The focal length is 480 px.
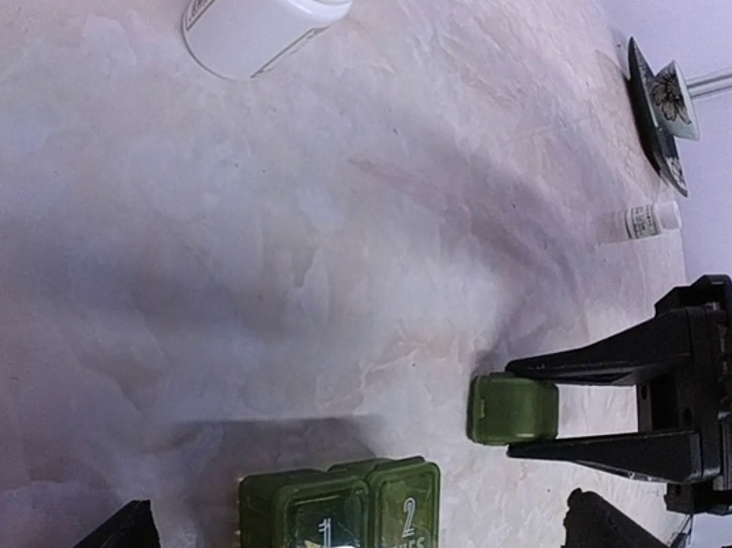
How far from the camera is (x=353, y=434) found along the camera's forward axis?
146 millimetres

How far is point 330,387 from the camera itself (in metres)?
0.143

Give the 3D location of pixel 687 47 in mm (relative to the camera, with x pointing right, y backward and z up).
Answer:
(534, -616, 381)

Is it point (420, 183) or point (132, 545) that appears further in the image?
point (420, 183)

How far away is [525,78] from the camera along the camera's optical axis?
0.287 m

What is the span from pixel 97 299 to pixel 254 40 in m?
0.076

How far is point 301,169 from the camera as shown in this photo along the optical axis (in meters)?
0.148

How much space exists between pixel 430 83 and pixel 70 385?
185mm

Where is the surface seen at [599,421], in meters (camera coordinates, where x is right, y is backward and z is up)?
(0.161, -0.295, -0.101)

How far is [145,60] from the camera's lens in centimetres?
11.5

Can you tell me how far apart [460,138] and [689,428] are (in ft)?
0.524

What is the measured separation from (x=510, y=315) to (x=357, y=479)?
0.132 metres

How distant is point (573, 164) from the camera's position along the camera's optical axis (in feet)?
1.050

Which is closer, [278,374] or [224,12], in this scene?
[224,12]

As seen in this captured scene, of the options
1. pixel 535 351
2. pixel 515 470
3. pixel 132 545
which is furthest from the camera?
pixel 535 351

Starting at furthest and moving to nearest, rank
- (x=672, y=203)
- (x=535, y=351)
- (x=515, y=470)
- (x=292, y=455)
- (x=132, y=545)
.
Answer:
(x=672, y=203) → (x=535, y=351) → (x=515, y=470) → (x=292, y=455) → (x=132, y=545)

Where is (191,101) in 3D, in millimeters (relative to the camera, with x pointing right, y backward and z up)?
(-49, -123, 49)

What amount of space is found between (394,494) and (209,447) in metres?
0.051

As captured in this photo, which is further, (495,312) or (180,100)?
(495,312)

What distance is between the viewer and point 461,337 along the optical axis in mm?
193

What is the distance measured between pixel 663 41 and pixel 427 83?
2.233ft

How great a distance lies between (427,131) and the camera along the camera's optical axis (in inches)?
7.79

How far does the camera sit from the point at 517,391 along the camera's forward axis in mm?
185
